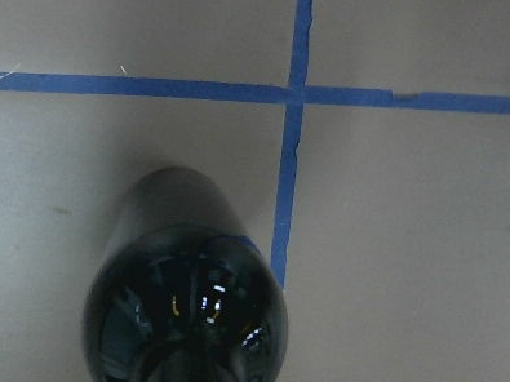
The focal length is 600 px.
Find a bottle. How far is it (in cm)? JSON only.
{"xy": [185, 315], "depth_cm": 17.5}
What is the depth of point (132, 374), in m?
0.18
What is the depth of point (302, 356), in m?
0.38
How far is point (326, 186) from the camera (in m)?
0.35
